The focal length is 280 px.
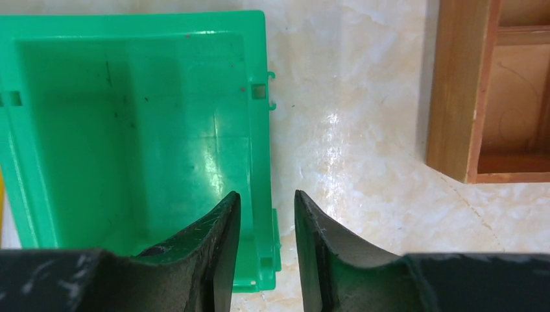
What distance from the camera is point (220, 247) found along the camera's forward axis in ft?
0.284

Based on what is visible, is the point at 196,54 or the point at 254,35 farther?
the point at 196,54

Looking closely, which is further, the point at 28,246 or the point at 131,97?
the point at 131,97

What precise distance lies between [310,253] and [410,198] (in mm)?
175

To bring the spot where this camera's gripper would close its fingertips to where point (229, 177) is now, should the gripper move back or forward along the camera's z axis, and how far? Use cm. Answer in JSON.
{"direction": "forward", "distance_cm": 6.9}

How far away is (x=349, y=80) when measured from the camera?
205mm

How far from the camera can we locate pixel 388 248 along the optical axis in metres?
0.236

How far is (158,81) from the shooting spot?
7.85 inches

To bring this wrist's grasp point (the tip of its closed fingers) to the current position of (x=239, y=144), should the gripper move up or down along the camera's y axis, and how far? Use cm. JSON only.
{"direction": "up", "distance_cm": 3.0}

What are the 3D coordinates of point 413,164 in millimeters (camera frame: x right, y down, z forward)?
(109, 5, 219)

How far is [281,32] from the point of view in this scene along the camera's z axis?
197 mm

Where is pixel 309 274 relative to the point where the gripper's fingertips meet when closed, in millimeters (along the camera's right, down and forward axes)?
(15, 15, -63)

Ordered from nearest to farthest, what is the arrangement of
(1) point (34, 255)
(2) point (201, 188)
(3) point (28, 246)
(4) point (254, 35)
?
(1) point (34, 255), (4) point (254, 35), (3) point (28, 246), (2) point (201, 188)

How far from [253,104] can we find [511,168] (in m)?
0.175

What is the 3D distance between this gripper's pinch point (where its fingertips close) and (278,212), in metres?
0.082

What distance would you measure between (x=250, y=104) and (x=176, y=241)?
0.072 m

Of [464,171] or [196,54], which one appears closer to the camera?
[464,171]

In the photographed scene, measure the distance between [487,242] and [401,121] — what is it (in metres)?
0.133

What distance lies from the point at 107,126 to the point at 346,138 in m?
0.169

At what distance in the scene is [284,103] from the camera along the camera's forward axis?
0.682 feet

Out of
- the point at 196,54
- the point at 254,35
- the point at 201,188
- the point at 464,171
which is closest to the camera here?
the point at 254,35

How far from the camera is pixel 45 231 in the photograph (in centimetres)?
14.3

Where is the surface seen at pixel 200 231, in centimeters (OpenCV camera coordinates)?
(-2.4, 2.4, 8.9)

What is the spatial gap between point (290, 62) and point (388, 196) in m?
0.130

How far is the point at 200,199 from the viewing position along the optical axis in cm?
22.2

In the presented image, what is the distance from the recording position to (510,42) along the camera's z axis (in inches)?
7.15

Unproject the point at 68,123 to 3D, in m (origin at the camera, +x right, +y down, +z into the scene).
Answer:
(-0.113, -0.019, 0.152)
